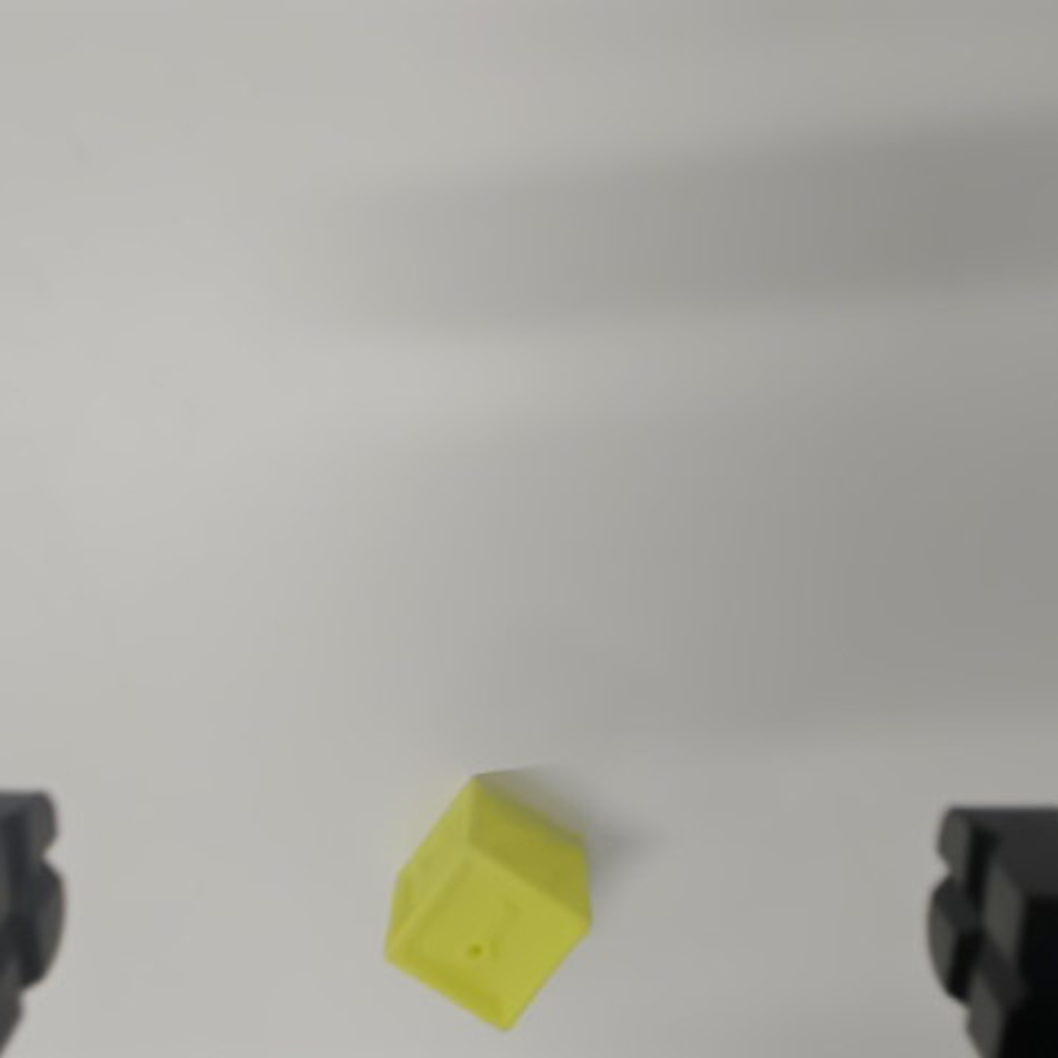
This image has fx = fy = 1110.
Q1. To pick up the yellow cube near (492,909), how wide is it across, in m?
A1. Close to 0.071 meters.

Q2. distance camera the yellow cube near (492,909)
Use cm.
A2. It's roughly 39.7 centimeters from the lens.

